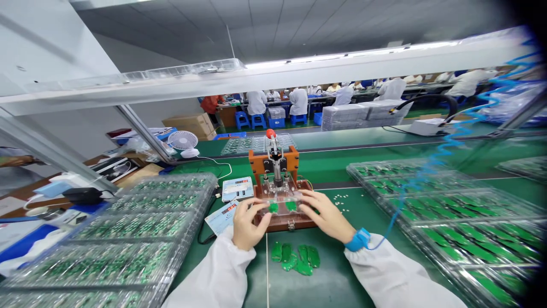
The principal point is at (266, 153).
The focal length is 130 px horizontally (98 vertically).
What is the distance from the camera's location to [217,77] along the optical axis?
0.949ft

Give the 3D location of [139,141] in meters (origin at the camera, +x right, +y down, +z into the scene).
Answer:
(-0.773, -0.099, 0.819)

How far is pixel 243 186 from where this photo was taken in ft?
1.75

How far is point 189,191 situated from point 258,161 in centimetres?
35.9

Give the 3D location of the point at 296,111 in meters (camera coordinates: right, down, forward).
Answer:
(0.792, -1.460, 3.427)

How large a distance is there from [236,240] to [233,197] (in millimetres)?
206

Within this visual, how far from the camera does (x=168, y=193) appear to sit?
505 millimetres

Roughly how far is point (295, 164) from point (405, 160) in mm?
609

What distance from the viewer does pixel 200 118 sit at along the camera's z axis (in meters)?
2.03

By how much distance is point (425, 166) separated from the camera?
0.56m

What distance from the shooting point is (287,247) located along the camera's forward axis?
33.9cm

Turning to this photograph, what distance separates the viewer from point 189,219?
396mm

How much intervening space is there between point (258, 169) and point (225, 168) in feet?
1.46

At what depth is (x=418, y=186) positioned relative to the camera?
460 mm

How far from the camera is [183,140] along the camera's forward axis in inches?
32.40

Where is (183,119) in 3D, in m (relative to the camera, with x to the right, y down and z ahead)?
(-1.205, -0.673, 1.954)
